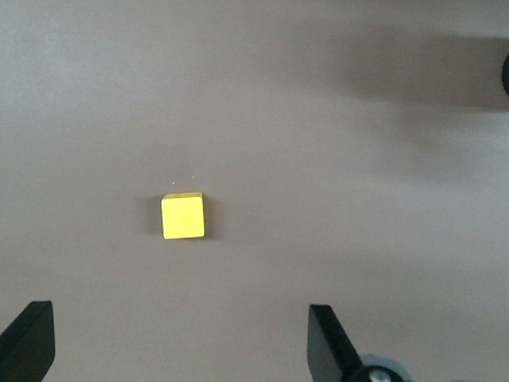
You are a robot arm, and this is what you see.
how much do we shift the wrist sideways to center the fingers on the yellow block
left: 2.4 cm
